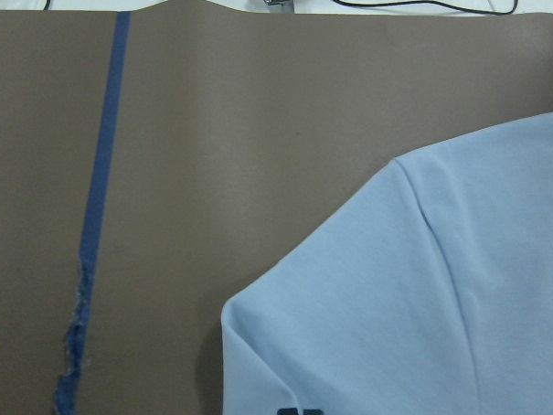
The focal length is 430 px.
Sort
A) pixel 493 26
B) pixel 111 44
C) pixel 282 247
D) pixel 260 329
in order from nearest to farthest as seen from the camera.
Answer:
pixel 260 329 → pixel 282 247 → pixel 111 44 → pixel 493 26

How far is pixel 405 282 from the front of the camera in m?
0.231

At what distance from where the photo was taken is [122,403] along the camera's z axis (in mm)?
199

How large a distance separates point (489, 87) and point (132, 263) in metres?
0.267

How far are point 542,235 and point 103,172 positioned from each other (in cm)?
26.1

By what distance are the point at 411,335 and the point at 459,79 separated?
18.8cm

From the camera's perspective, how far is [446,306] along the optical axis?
0.227m

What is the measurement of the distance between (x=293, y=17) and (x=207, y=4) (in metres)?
0.066

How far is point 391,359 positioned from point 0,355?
19.3cm

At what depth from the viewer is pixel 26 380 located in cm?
20.0

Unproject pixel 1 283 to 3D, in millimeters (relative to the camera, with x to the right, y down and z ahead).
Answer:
(-143, 40, 219)

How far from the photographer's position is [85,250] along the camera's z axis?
230 millimetres

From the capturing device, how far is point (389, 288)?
230 millimetres

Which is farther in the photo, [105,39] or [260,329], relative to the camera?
[105,39]

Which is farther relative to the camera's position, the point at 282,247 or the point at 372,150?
the point at 372,150

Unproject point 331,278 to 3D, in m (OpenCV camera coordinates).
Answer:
(0.029, 0.038, 0.229)

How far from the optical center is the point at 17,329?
0.210 meters

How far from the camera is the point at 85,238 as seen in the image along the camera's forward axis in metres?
0.233

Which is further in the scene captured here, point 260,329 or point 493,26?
point 493,26

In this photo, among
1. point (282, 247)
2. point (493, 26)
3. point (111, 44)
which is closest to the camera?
point (282, 247)

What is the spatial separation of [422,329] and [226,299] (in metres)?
0.104

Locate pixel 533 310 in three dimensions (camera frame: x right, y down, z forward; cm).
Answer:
(13.9, 5.6, 23.1)

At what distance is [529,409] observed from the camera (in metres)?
0.212
